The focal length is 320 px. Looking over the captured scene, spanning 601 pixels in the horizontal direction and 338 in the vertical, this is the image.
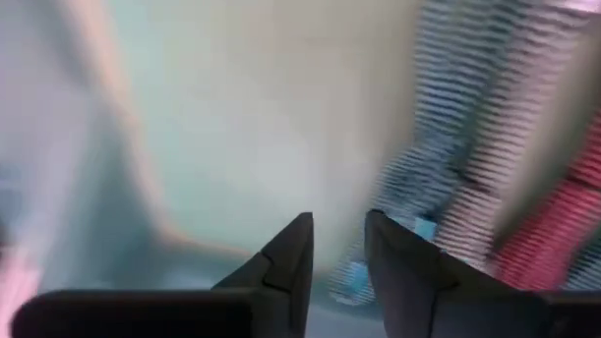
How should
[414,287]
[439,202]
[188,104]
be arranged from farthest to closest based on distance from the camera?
[188,104]
[439,202]
[414,287]

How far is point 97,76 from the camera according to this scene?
0.150 metres

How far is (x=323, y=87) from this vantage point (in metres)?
0.130

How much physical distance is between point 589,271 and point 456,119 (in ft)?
0.248

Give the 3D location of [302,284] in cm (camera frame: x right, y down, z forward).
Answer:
(0.0, 2.5, 7.0)

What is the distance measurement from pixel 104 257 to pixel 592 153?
0.221m

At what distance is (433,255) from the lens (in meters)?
0.070

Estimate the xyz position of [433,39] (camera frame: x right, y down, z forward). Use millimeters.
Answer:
(44, -43, 103)

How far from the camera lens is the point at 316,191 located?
15.5 cm

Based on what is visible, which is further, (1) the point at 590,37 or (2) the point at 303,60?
(2) the point at 303,60

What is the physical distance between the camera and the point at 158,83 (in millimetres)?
153

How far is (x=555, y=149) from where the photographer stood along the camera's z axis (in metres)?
0.107

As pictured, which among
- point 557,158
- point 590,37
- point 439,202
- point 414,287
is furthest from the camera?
point 439,202

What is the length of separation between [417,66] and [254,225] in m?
0.120

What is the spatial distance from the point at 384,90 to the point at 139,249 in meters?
0.165

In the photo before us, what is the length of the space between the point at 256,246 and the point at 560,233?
146mm

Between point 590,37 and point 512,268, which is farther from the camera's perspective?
point 512,268

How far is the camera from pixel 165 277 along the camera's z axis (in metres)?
0.190

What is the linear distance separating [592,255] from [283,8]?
0.478 ft

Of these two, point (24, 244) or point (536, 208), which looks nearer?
point (536, 208)

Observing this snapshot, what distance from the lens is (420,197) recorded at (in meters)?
0.132

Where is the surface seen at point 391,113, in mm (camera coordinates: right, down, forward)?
(36, -22, 124)

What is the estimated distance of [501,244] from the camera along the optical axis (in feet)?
0.418
